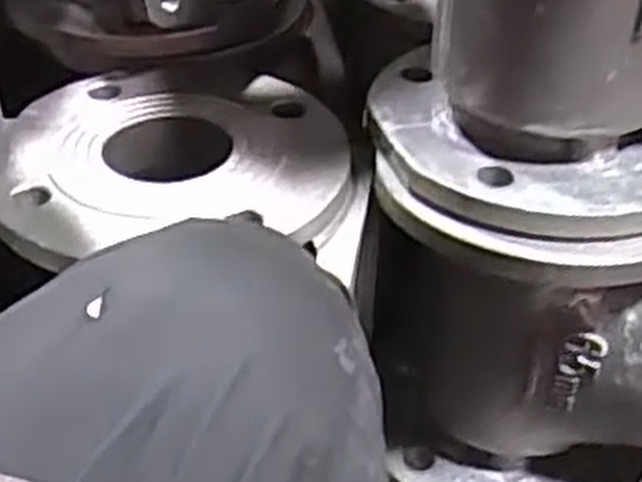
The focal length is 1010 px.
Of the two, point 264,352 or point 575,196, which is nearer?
point 264,352

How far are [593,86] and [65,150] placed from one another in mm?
257

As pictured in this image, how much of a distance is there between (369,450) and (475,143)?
20.8cm

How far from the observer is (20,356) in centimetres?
29.5

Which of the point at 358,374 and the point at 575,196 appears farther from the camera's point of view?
the point at 575,196

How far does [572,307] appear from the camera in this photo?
48.6cm

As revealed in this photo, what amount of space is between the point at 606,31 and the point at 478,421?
23.6 cm

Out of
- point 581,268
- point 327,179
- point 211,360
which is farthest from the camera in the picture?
point 327,179

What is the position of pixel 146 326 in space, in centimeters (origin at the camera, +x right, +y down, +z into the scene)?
(-5.0, 2.5, 29.1)

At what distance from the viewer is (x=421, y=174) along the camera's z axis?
0.47 meters

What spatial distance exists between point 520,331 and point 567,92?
0.444ft

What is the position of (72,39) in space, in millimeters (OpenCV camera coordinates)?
(-141, -115, 573)

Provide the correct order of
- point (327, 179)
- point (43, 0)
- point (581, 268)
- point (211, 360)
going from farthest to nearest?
point (43, 0) → point (327, 179) → point (581, 268) → point (211, 360)

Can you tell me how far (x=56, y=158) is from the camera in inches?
19.79

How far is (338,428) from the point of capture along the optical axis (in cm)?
30.7

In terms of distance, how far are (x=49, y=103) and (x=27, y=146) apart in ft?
0.12

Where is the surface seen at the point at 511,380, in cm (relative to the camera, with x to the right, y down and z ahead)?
(10.0, 7.3, 52.9)

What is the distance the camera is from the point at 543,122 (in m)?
0.44

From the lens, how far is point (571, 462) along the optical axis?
0.59 m

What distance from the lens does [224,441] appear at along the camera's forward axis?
286 millimetres

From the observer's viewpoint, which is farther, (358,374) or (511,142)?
(511,142)

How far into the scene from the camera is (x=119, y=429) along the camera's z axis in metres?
0.28

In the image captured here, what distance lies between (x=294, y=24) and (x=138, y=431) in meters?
0.41
